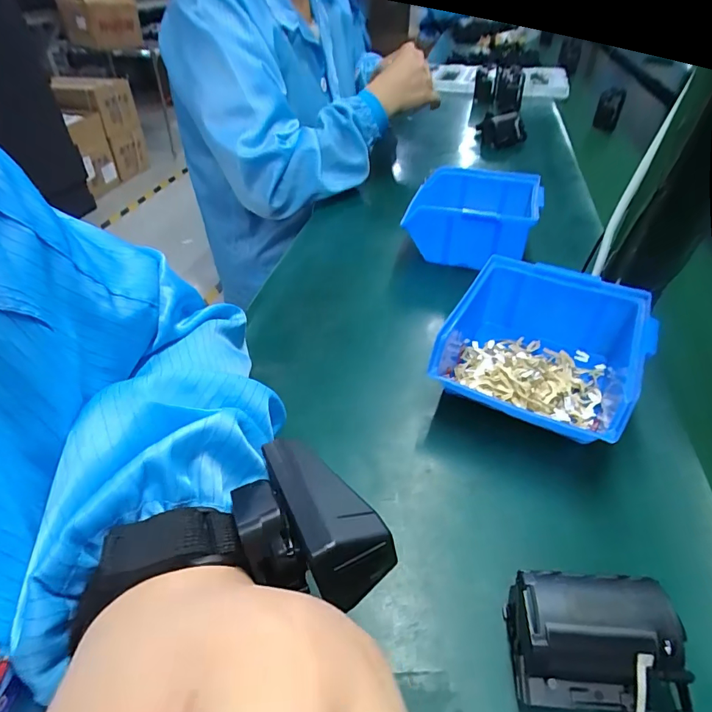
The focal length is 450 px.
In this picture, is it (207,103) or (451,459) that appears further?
(207,103)

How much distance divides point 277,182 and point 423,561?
45.2cm

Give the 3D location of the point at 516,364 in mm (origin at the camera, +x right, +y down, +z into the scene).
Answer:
(118, 6, 331)

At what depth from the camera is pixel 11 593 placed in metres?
0.15

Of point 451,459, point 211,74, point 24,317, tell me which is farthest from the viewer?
point 211,74

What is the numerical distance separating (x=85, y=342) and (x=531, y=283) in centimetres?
30.2

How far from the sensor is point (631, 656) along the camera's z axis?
18.8 cm

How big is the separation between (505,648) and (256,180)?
519 mm

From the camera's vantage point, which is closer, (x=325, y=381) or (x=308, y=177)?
(x=325, y=381)

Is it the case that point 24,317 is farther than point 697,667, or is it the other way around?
point 697,667

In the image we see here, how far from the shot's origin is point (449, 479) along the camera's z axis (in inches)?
11.69

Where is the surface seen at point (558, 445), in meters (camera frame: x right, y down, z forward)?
(0.138, 0.061, 0.307)

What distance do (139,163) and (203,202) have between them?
3.858 ft

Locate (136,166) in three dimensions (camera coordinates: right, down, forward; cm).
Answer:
(-81.4, -70.5, 167.4)

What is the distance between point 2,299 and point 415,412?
25.8cm

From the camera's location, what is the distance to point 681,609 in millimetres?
228

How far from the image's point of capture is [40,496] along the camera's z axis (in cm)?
16.3

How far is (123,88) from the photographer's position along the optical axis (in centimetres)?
136.6

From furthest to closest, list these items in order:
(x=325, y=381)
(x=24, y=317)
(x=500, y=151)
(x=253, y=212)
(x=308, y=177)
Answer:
(x=500, y=151) > (x=253, y=212) > (x=308, y=177) > (x=325, y=381) > (x=24, y=317)

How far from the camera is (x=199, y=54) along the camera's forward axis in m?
0.46

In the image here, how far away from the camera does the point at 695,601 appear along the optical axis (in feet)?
0.75

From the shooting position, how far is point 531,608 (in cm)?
20.1

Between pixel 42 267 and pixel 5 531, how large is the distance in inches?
3.99
